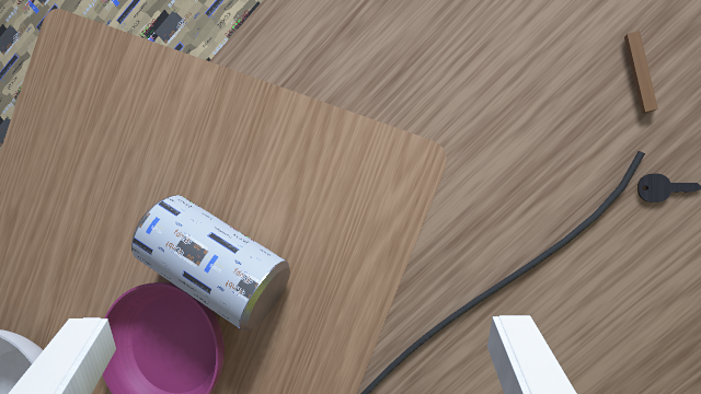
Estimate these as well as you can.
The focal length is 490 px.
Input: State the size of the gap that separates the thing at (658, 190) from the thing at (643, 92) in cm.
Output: 5 cm
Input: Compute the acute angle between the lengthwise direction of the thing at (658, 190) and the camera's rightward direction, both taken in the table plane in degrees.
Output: 1 deg
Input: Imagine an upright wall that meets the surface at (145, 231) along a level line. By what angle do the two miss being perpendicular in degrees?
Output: 4 deg
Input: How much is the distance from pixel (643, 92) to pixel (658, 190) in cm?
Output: 7 cm
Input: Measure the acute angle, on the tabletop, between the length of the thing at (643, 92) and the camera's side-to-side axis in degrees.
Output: 79 deg
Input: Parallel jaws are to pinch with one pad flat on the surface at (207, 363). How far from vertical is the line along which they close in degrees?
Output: 1 deg
